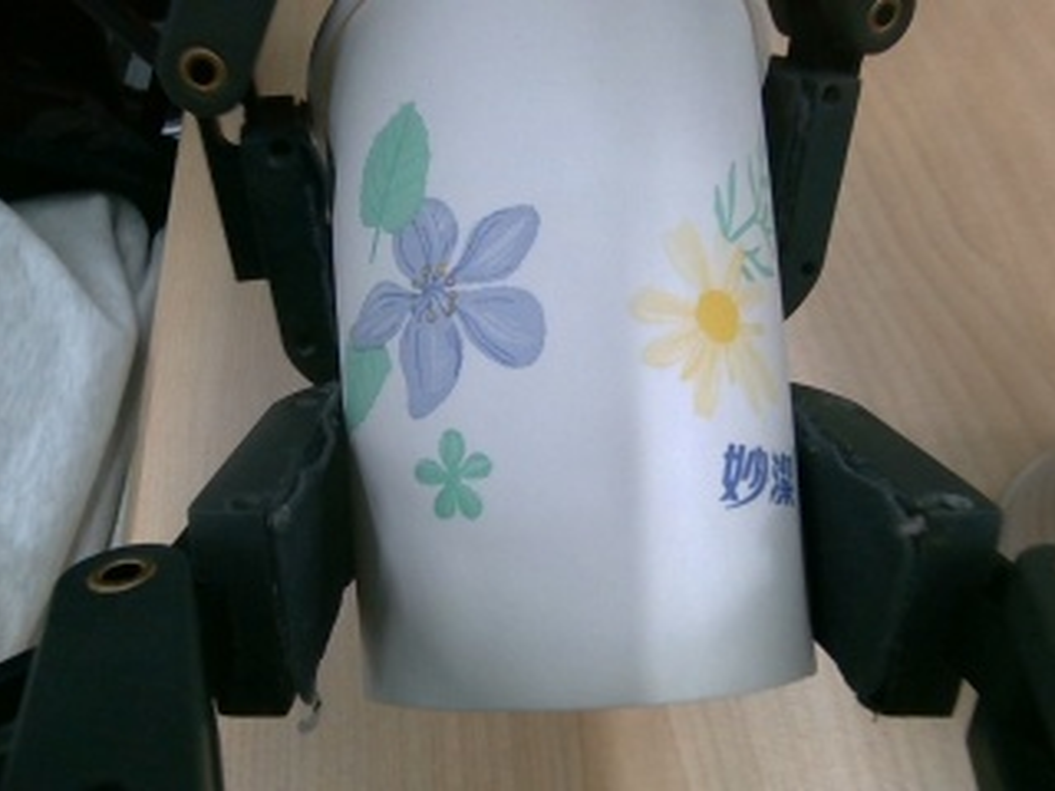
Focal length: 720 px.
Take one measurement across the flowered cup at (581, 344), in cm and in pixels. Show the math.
True span ≈ 4.7 cm
Edge pixels: (345, 366), (779, 327)
Apparent span = √((779 − 345)² + (366 − 327)²) = 436 px
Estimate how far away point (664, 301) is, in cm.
6.8
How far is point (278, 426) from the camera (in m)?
0.080
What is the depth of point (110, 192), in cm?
28.1
